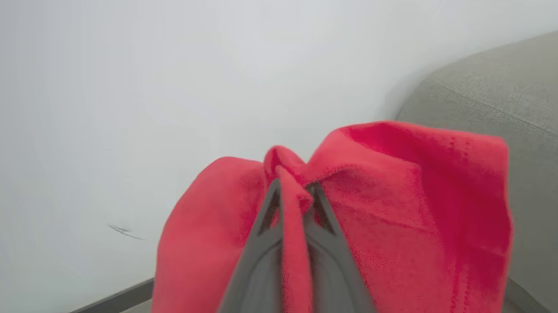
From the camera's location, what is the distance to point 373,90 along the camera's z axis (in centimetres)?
55.3

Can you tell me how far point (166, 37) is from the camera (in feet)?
1.207

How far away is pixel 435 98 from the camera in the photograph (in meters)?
0.486

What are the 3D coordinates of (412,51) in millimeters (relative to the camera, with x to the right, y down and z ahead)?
(234, -185, 539)

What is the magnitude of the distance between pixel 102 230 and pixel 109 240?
23 millimetres

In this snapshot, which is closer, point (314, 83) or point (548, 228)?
point (548, 228)

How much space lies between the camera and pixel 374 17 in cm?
46.8

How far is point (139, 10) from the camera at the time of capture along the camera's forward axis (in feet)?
1.124

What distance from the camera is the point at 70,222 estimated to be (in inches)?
17.53

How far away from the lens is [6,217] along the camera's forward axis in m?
0.404

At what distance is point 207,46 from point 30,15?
0.569 ft

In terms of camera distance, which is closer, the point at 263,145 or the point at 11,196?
the point at 11,196

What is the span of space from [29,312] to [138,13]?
0.469m

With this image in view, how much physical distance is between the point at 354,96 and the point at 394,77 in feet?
0.283

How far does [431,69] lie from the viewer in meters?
0.586

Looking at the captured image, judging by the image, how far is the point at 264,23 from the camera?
1.328 ft

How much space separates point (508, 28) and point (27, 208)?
2.872 ft

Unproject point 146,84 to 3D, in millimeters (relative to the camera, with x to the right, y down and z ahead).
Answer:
(-157, -86, 389)

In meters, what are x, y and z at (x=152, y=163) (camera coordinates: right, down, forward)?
(-0.172, 0.009, 0.450)

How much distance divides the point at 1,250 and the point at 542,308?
0.731m

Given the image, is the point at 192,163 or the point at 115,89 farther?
the point at 192,163
